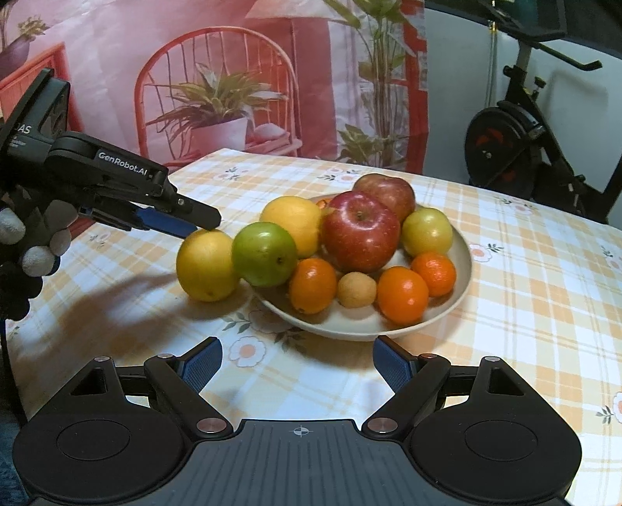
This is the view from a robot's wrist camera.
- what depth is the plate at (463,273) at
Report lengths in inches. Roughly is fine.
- Close to 8 inches.
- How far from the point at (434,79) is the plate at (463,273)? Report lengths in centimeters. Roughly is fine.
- 140 centimeters
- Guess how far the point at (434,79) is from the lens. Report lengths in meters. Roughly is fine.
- I'd say 1.08 meters.
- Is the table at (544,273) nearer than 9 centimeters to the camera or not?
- no
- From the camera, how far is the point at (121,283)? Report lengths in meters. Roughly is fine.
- Around 0.27 meters.
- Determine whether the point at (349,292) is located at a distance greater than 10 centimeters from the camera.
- yes
